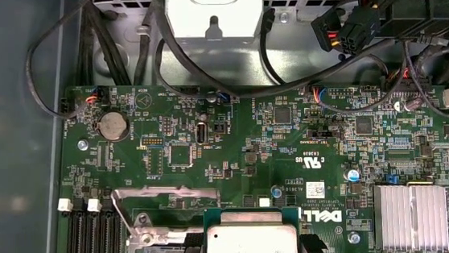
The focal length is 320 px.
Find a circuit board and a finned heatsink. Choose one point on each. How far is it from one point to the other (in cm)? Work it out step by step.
Circuit board: at (244, 148), depth ≈ 22.9 cm
Finned heatsink: at (412, 223), depth ≈ 21.2 cm
Gap across the image ≈ 12.2 cm
Depth gap = 22.9 - 21.2 = 1.7 cm
Total distance = √(gap across the image² + depth gap²) = √(12.2² + 1.7²) = 12.3 cm
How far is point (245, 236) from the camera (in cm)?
14.2
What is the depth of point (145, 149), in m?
0.231
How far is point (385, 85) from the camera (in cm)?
22.5
